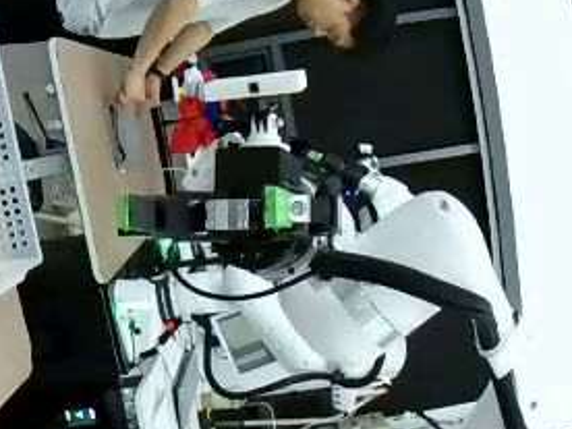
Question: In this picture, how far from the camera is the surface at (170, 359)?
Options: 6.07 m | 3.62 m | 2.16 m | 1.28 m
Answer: 2.16 m

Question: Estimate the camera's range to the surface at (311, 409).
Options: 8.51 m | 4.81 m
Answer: 4.81 m

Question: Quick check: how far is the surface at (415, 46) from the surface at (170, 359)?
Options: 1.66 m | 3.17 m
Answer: 3.17 m

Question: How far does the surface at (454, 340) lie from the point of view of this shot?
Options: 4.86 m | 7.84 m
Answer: 4.86 m

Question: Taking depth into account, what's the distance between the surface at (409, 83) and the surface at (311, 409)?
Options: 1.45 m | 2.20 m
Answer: 2.20 m

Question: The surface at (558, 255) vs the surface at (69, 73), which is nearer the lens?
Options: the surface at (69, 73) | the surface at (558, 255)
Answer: the surface at (69, 73)

